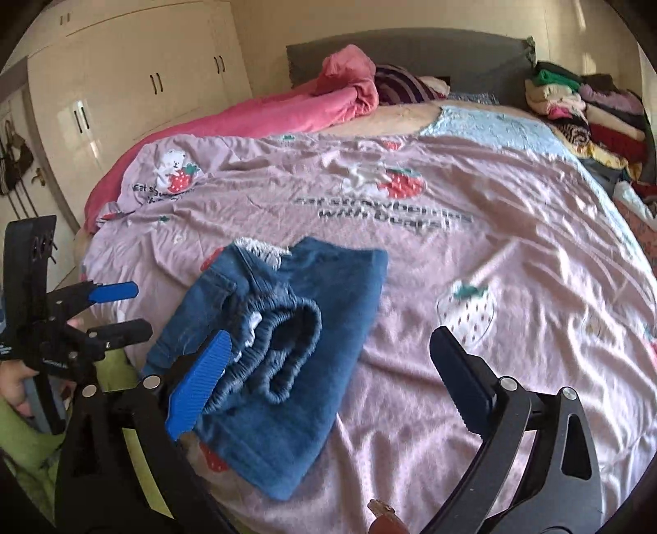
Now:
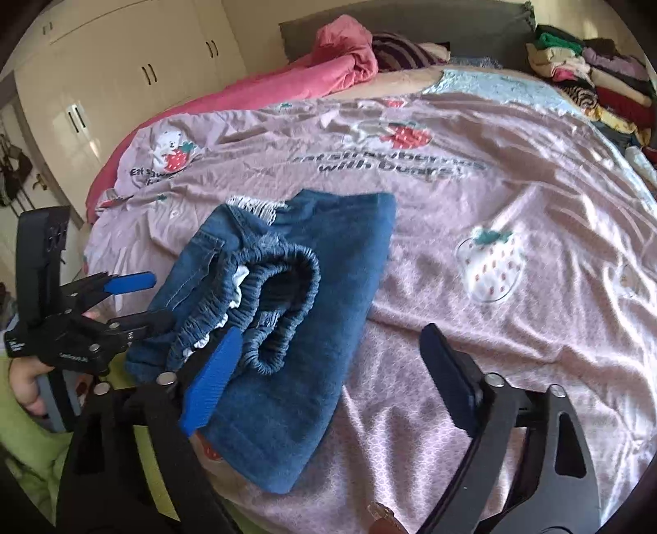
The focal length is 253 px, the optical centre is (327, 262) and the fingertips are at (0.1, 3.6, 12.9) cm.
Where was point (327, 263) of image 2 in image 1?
[327, 312]
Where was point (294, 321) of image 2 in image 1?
[299, 360]
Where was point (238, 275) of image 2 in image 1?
[253, 319]
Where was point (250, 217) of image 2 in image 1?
[259, 262]
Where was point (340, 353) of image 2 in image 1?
[335, 387]
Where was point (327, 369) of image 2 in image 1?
[324, 400]
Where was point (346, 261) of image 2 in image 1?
[343, 312]
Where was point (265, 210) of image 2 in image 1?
[271, 256]
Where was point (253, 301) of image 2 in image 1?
[264, 342]
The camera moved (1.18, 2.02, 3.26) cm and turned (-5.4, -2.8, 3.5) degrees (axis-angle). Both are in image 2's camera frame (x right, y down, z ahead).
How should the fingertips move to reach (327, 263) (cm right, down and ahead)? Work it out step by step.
Same point in image 1: (327, 312)
Lens distortion: small
With the camera's turn undone = (327, 312) rotated by (5.4, 2.8, -3.5) degrees = (342, 287)
Disparity in y = 287 - 263 = 24 px
Pixels from centre = 287 - 262 = 25 px
Depth = (focal length * move down - pixels from centre * move ahead) / disparity = (253 * 2.02 - 25 * 3.26) / 24 = (511.06 - 81.5) / 24 = 429.56 / 24 = 17.9 cm
Right of the camera = (x - centre x) * depth / focal length = (327 - 327) * 17.9 / 253 = 0.0 cm
Down from the camera = (y - centre y) * depth / focal length = (263 - 262) * 17.9 / 253 = 0.1 cm
From the fingertips = (right, down, depth) - fingertips = (0.0, 0.1, 17.9) - (0.1, 3.6, 12.9) = (-0.1, -3.5, 5.0) cm
Between the fingers? no
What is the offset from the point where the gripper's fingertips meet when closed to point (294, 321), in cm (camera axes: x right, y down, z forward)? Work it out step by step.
Same point in image 1: (299, 360)
Lens distortion: small
With the camera's turn undone = (299, 360) rotated by (5.4, 2.8, -3.5) degrees = (317, 334)
Disparity in x = 317 - 294 = 23 px
Pixels from centre = 317 - 327 = -10 px
Depth = (focal length * move right - pixels from centre * move ahead) / disparity = (253 * 1.18 - (-10) * 3.26) / 23 = (298.54 - (-32.6)) / 23 = 331.14 / 23 = 14.4 cm
Right of the camera = (x - centre x) * depth / focal length = (294 - 327) * 14.4 / 253 = -1.9 cm
Down from the camera = (y - centre y) * depth / focal length = (321 - 262) * 14.4 / 253 = 3.4 cm
From the fingertips = (right, down, depth) - fingertips = (-1.9, 3.4, 14.4) - (0.1, 3.6, 12.9) = (-2.0, -0.2, 1.5) cm
Between the fingers? maybe
